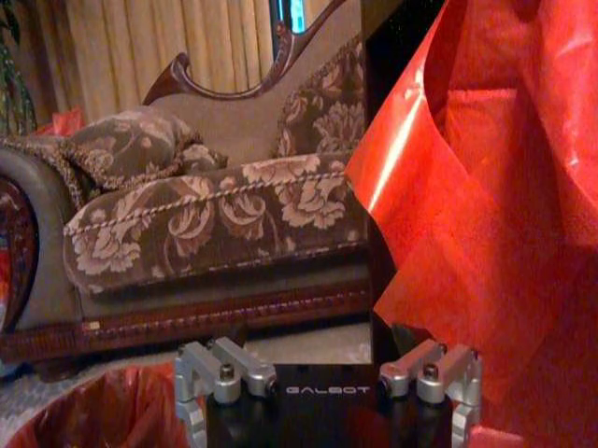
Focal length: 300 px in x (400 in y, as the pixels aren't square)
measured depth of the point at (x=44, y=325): 988mm
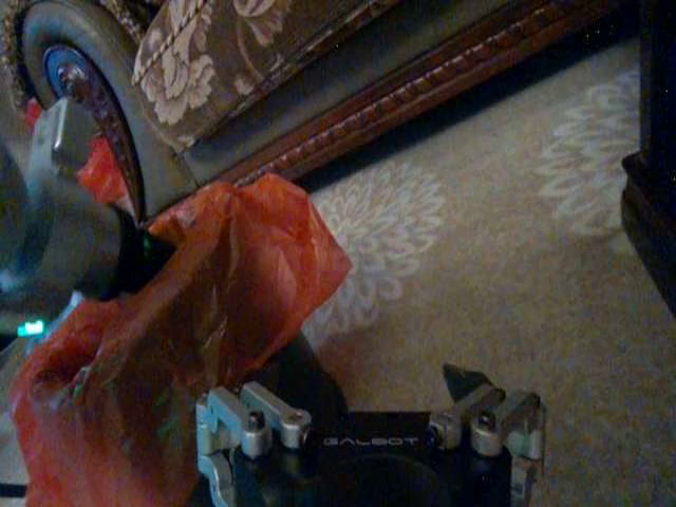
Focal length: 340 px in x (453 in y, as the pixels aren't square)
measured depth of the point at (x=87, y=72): 833mm
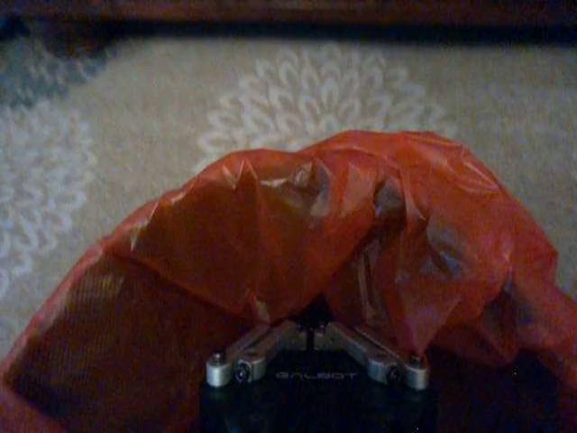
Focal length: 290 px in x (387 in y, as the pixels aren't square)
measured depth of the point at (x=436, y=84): 555mm
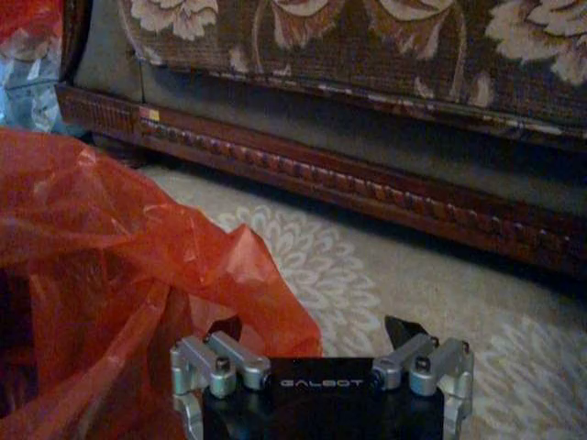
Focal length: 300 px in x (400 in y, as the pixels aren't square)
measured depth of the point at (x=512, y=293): 624mm
